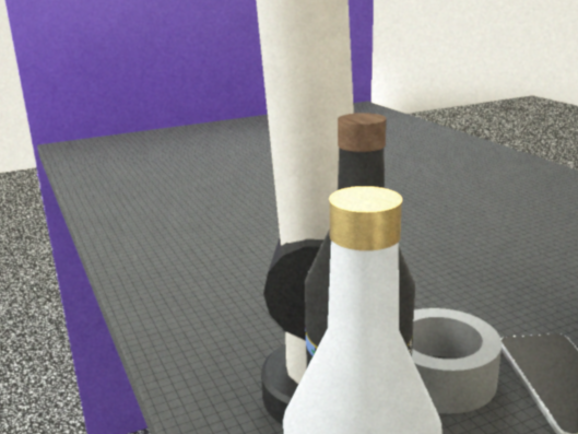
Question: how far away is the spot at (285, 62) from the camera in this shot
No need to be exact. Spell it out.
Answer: Forty-seven centimetres

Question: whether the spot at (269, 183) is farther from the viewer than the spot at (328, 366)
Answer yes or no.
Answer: Yes

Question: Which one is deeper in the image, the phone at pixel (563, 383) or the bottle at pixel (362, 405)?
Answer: The phone

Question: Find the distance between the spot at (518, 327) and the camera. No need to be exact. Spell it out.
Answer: Seventy-three centimetres

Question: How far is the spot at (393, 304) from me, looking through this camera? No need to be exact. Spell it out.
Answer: Twenty-eight centimetres

